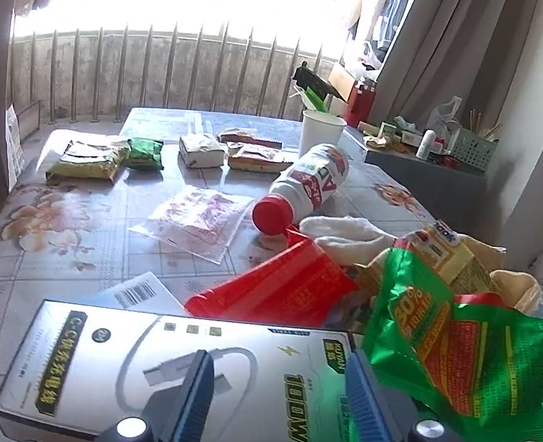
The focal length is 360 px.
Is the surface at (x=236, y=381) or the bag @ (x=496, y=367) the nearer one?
surface at (x=236, y=381)
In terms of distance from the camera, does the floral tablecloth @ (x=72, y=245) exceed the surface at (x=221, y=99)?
No
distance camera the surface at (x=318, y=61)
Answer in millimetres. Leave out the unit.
2127
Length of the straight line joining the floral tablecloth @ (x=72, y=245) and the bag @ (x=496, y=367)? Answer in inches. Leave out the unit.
14.2
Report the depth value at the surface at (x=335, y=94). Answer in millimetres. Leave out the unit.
1628
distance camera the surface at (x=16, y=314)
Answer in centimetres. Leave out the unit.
21.6
